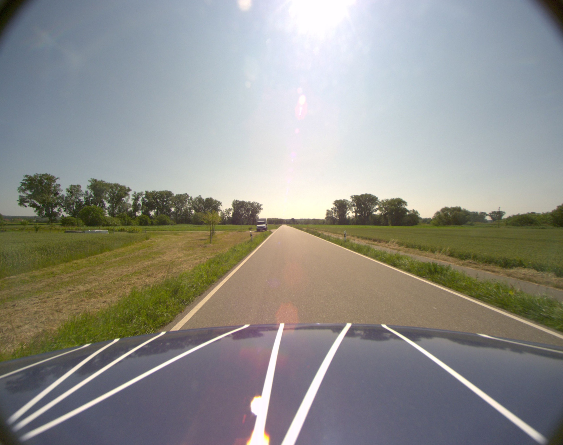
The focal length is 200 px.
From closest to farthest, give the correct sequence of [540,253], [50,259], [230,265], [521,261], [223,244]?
[230,265] < [521,261] < [50,259] < [540,253] < [223,244]

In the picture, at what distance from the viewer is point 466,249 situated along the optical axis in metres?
12.1

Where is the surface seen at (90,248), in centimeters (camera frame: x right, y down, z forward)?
(-1276, 159, 1314)

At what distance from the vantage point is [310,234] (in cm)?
2884

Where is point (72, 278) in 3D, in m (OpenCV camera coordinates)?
(-8.71, 2.20, 8.19)

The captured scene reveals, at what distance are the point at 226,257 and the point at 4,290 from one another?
7198 mm

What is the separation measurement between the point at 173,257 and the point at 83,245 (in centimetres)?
605

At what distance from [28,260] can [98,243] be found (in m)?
5.51

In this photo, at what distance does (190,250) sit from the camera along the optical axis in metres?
16.2

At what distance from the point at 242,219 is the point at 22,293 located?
1409 inches

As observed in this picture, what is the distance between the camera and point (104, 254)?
13581 mm

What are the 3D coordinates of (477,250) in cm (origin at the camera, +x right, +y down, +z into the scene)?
(1151, 153, 1166)

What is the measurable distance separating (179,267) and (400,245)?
1595 cm

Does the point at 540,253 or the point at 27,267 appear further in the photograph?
the point at 540,253

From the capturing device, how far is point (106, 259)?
11927 mm

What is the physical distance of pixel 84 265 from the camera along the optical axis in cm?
1021

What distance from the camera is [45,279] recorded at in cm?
780

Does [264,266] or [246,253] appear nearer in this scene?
[264,266]

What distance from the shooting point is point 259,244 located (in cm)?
1531

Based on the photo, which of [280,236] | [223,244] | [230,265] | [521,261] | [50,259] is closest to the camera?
[230,265]

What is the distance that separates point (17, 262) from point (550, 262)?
22687 millimetres

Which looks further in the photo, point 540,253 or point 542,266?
point 540,253

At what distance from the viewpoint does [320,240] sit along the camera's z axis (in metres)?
19.2
